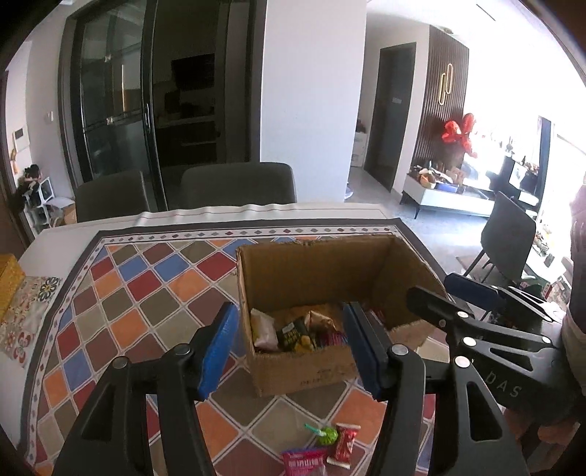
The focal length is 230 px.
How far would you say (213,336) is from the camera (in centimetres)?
8.5

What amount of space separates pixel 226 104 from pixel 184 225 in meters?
1.119

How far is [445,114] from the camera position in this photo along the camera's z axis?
1.750m

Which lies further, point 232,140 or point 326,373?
point 232,140

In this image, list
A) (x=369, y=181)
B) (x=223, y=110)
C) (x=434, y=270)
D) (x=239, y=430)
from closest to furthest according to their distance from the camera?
(x=239, y=430) < (x=434, y=270) < (x=223, y=110) < (x=369, y=181)

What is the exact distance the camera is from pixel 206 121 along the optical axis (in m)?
2.630

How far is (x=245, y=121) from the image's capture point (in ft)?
4.083

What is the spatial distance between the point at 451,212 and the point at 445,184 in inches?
19.30

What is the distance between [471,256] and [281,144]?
2.092 m

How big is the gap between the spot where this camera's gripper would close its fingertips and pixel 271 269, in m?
0.167

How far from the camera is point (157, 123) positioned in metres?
2.585

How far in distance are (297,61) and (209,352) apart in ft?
4.580

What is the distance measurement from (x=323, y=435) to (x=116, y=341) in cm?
36.0

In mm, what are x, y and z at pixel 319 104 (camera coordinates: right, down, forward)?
(174, -856, 1127)

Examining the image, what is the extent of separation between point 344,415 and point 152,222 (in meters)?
0.664

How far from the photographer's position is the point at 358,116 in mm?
3269

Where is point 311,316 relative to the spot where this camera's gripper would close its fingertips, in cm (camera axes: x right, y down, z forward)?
(3.1, 6.3, 18.3)

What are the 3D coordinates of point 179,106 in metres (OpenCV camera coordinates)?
(-1.669, -2.147, 2.601)

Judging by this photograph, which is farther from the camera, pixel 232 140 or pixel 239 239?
pixel 232 140

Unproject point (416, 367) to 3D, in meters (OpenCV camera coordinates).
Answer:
(0.044, 0.041, 0.061)

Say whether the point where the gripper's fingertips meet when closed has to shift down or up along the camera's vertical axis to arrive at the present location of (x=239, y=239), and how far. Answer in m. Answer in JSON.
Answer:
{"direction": "up", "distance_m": 0.057}

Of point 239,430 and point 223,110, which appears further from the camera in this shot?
point 223,110

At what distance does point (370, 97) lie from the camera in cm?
280.0

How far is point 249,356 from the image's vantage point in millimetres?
174

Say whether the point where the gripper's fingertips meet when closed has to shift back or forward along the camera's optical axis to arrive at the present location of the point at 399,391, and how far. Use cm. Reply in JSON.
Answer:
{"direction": "back", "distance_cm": 7.8}

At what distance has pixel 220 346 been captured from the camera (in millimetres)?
86

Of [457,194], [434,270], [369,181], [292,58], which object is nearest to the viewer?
[434,270]
